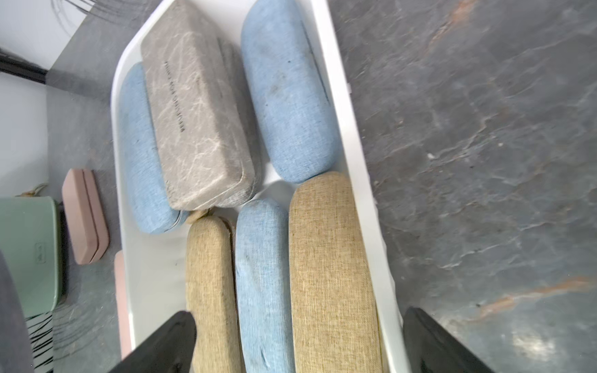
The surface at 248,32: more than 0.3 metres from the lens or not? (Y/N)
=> N.
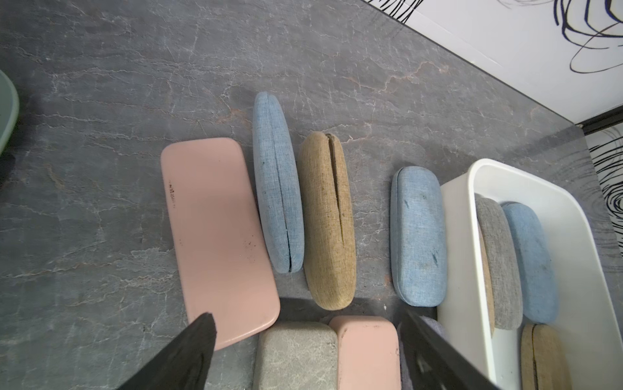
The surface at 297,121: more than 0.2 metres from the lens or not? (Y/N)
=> Y.
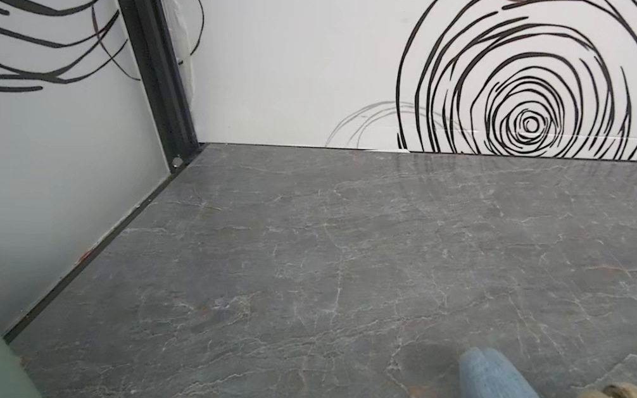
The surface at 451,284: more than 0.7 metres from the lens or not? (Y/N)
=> N.
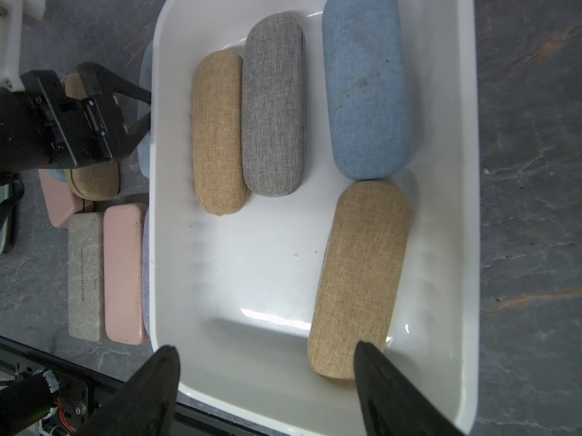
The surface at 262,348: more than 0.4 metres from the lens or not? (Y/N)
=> N.
